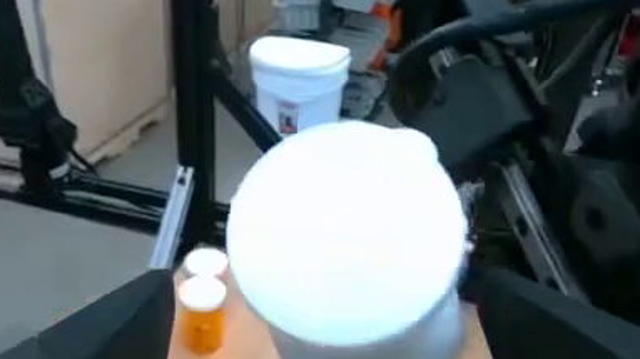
Operator: Quick one: how much further out is the spot at pixel [7, 186] than the spot at pixel [508, 57] (centimeters)?
Robot: 218.7
Operator: For this image, is the camera closer to the spot at pixel [533, 329] or not, when compared with the spot at pixel [2, 186]? Reply YES or NO.
Robot: YES
Operator: How far is the spot at pixel [448, 116] from where the picture was taken (centimeters)?
Robot: 17.0
Operator: How far away does the spot at pixel [629, 311] sit from the point where this was shot (centimeters)?
Robot: 15.6
Operator: How far is the spot at pixel [450, 216] from me, looking through this camera (centimeters)?
Robot: 9.6
Operator: Tell me the distance between the spot at pixel [448, 116] and the spot at pixel [450, 216]. Report lengths in centimeters.
Robot: 8.0
